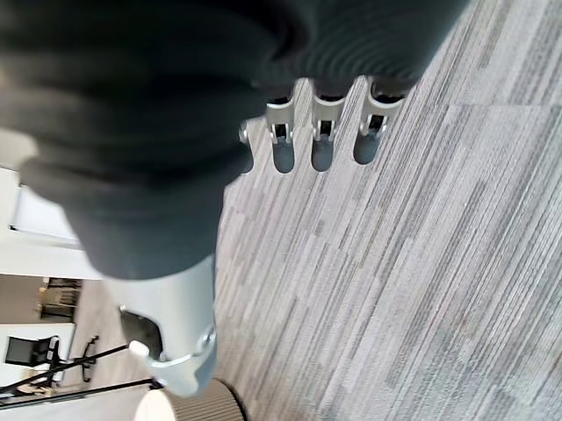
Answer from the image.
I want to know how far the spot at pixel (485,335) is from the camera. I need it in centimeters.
around 53.7 centimeters
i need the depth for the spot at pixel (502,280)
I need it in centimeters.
around 53.3 centimeters
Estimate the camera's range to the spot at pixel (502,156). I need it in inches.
around 22.3 inches
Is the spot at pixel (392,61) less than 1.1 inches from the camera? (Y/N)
N
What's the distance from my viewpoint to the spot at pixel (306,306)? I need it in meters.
around 0.891 meters
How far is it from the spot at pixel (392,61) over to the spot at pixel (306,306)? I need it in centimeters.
around 88.1 centimeters
